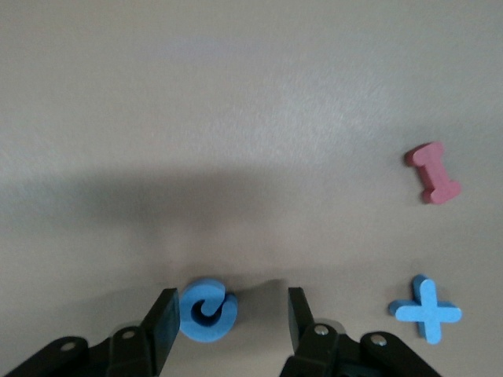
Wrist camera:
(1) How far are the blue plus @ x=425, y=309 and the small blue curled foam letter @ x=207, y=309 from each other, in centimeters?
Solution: 11.8
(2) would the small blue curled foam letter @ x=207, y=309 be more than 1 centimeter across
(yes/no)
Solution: yes
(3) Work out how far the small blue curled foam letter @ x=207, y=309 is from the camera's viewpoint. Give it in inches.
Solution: 6.1
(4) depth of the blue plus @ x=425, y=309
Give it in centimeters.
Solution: 16.5
